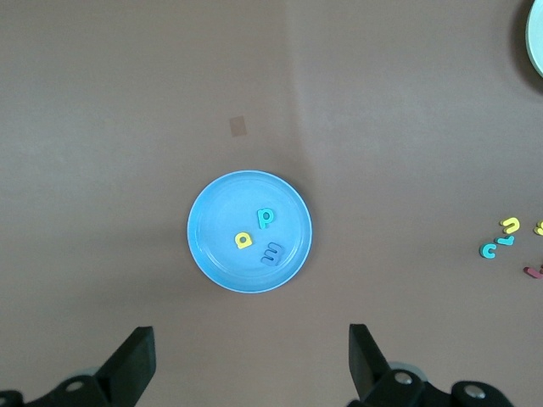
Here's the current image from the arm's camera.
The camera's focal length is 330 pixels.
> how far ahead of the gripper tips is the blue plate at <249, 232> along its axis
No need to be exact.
376 mm
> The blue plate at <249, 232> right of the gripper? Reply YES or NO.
NO
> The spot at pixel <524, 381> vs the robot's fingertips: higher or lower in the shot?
lower
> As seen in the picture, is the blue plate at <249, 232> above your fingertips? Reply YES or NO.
YES
